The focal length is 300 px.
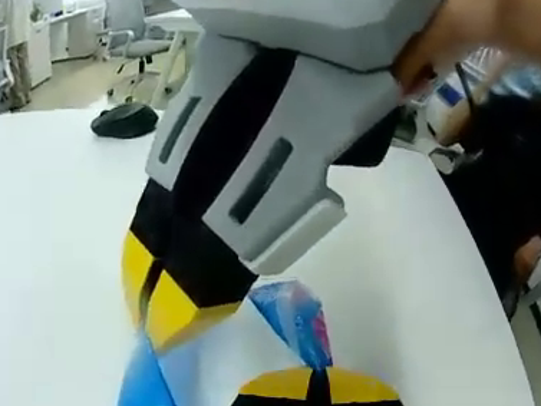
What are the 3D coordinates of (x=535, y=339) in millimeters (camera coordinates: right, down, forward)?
(1260, 648, 924)

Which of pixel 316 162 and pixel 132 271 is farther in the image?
pixel 132 271

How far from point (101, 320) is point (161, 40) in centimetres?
245.9

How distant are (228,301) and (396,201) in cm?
29.0

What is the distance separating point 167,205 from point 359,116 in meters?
0.069

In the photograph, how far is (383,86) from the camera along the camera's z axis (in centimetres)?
6.8

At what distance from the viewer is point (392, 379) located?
0.173 metres

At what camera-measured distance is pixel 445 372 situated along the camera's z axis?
6.91 inches

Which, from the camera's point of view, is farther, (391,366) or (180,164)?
(391,366)

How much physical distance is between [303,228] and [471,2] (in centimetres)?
10.0

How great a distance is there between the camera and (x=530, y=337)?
0.933m

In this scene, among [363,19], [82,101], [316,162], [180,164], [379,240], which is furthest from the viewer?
[82,101]

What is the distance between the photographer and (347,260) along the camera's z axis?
256mm

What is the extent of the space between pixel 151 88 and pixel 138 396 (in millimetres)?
2710

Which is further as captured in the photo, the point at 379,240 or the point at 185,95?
the point at 379,240

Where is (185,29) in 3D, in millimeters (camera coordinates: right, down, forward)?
(-524, -997, 1496)

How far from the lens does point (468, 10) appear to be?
0.238ft

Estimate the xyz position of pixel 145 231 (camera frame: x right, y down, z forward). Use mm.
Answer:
(-47, 10, 106)

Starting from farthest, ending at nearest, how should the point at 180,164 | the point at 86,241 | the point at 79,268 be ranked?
the point at 86,241, the point at 79,268, the point at 180,164

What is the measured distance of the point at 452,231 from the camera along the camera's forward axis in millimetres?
306

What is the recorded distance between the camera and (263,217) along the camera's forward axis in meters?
0.081

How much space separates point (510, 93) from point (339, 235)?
90.3cm

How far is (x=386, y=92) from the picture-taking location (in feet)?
0.223
